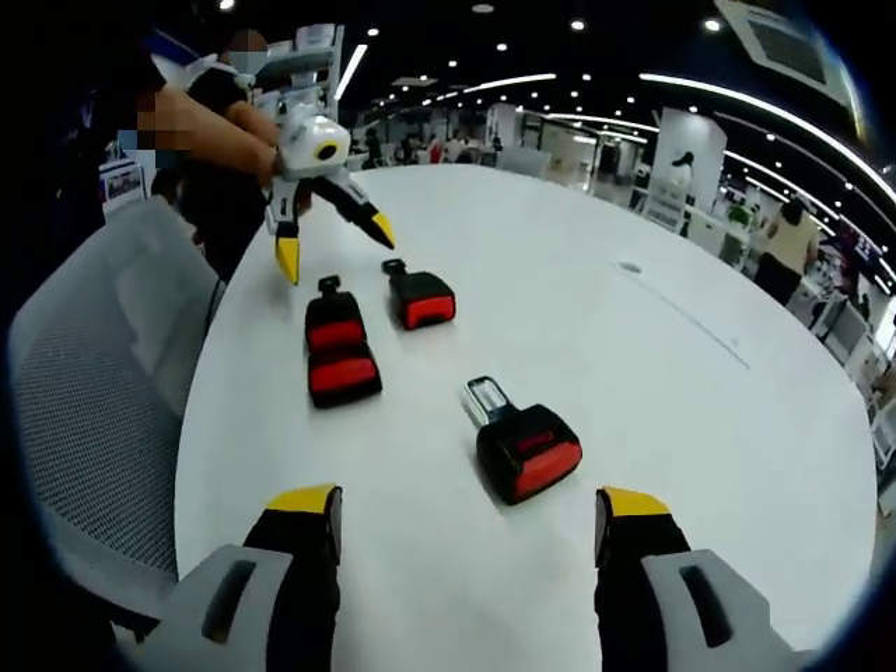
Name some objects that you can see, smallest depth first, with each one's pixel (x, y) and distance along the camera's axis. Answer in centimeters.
- black red seatbelt buckle: [524, 452], 14.6 cm
- black red seatbelt buckle: [343, 374], 18.9 cm
- black red seatbelt buckle: [333, 318], 22.8 cm
- black red seatbelt buckle: [422, 298], 25.8 cm
- gray mesh chair: [528, 161], 143.8 cm
- gray mesh chair: [665, 205], 255.7 cm

